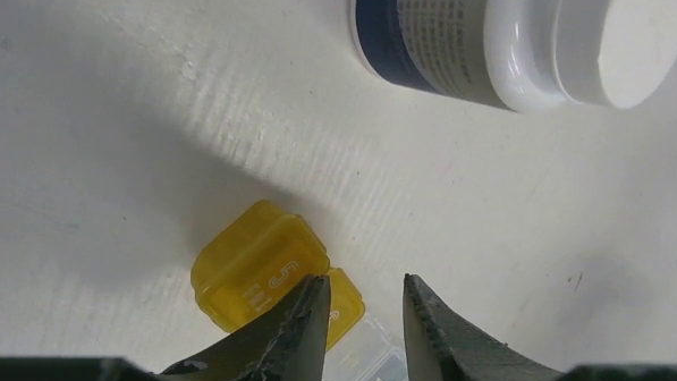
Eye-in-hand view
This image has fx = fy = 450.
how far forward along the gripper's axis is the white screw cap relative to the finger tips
0.9 cm
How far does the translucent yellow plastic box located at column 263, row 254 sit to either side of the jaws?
Left by 3.1 cm
